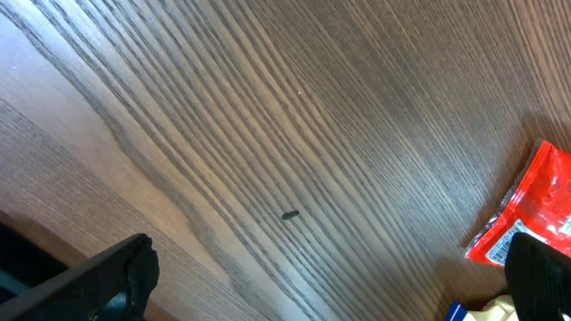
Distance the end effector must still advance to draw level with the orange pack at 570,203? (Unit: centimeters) 12.1 cm
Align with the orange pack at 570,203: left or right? right
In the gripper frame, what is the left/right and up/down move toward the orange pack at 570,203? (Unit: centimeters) right by 16.4 cm / down by 7.9 cm
